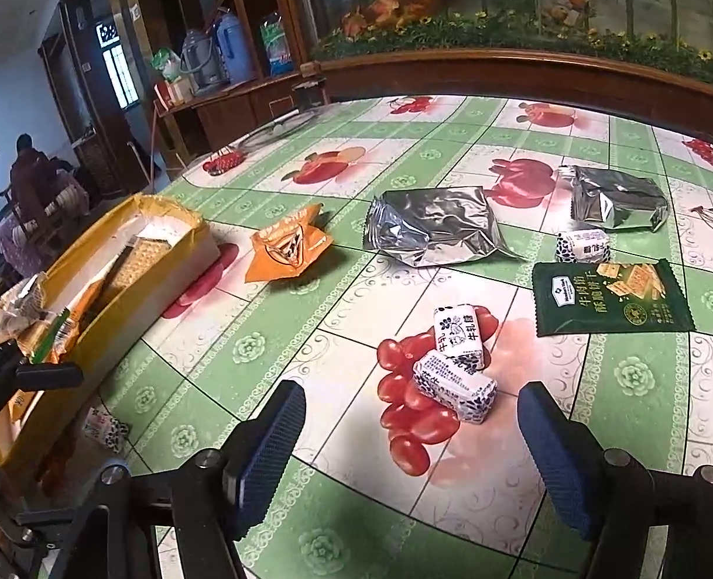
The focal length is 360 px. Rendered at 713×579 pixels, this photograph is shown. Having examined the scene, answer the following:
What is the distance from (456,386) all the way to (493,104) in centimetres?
42.5

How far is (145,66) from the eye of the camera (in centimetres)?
156.3

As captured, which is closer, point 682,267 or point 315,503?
point 315,503

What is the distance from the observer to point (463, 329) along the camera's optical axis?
0.159 metres

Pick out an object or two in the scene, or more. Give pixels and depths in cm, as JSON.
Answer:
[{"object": "dark green cracker pack", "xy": [612, 298], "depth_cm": 15.5}, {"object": "round table", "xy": [342, 520], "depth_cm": 12.4}, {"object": "orange packet", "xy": [287, 254], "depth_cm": 23.9}]

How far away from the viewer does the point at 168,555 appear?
0.122 metres

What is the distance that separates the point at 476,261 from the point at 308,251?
0.106 metres

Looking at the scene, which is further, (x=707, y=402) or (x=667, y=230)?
(x=667, y=230)

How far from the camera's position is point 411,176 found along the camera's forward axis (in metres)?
0.309

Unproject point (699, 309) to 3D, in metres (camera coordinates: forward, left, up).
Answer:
(0.136, -0.195, -0.012)

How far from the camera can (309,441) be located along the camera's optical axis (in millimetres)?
154

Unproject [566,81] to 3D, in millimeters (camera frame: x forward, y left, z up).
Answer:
(798, -592, 624)

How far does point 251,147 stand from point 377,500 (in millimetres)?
481

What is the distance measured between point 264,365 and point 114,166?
12.842 ft

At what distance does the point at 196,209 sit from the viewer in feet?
1.252

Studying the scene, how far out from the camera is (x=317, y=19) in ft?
3.741

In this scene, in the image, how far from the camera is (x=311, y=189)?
0.334 metres
